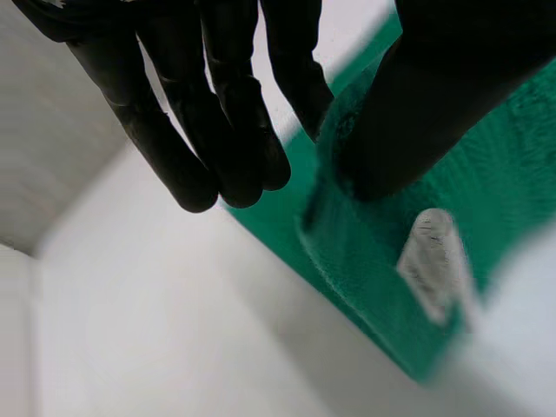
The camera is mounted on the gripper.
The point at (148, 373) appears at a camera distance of 35 centimeters.
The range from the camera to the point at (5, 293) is 52 centimeters.
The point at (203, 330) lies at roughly 34 centimeters from the camera.
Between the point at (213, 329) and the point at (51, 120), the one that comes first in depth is the point at (213, 329).
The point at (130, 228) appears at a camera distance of 52 centimeters.
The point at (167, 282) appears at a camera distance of 41 centimeters.
